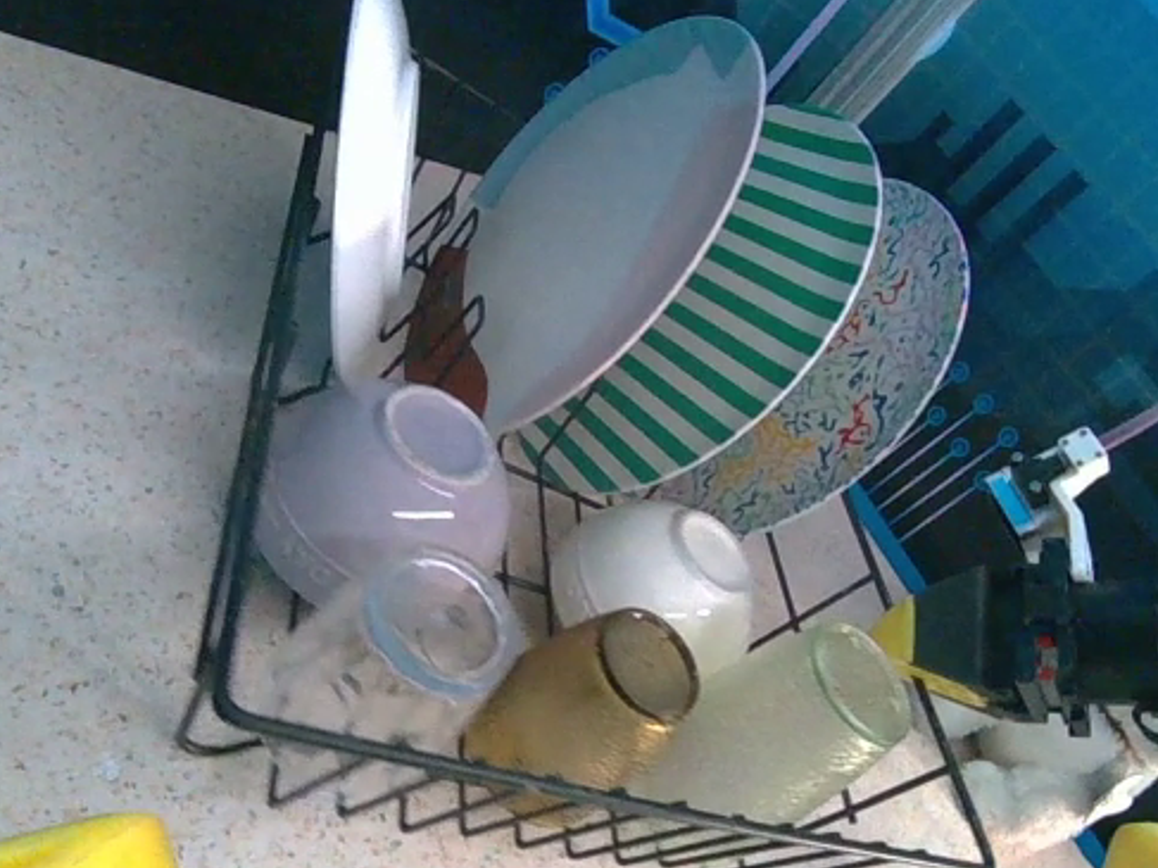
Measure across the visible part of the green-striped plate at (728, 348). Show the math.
Real size ~ 21.7 cm
Edges: (592, 490), (865, 139)
Size in pixels = sqrt((865 - 592)**2 + (490 - 139)**2) = 445 px
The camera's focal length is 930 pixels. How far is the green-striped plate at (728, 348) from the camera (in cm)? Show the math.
Distance from the camera = focal length * real size / size in pixels = 930 * 21.7 / 445 = 45.4 cm
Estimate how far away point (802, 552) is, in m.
0.719
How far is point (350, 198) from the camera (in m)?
0.372
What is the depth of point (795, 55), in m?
0.809
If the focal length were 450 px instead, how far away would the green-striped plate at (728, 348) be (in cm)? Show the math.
Distance from the camera = focal length * real size / size in pixels = 450 * 21.7 / 445 = 21.9 cm
